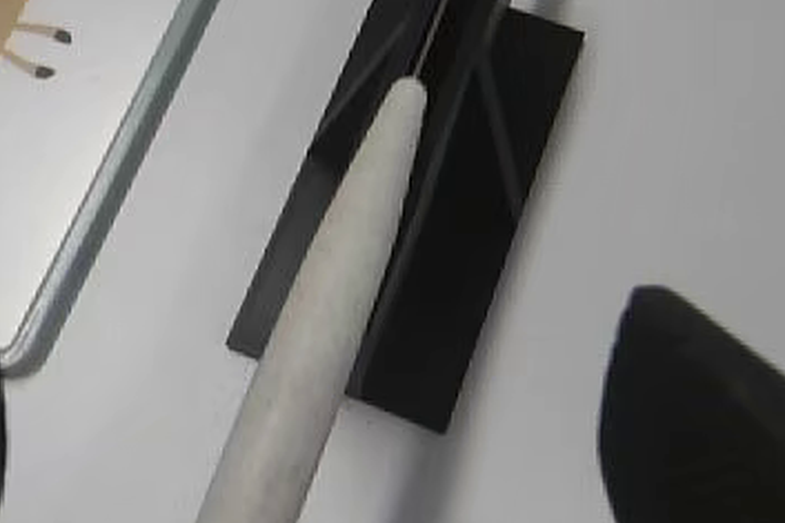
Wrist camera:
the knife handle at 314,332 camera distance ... 0.225 m.
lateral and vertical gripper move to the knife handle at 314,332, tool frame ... 0.003 m to the right, 0.053 m down.
